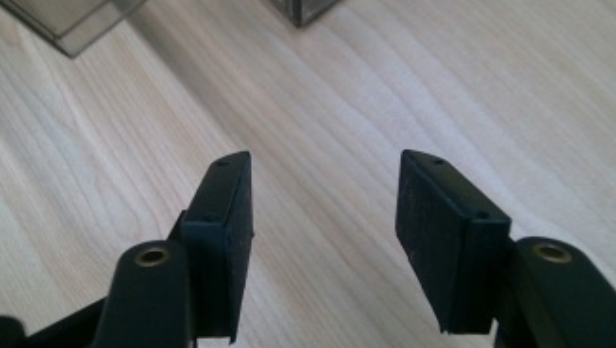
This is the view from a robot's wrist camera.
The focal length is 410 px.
Tell me the distance from the viewpoint to the point at (48,261). [inches] Format: JSON Answer: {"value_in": 6.2}
is the point at (409,116) closer than 3 inches to the camera
Format: JSON Answer: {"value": false}
What's the depth to the point at (121,226), in inches? Format: JSON Answer: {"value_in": 6.3}
If you stretched a string from the point at (584,165) straight to the point at (409,116), how long would it be, in inches? Format: JSON Answer: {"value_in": 2.8}
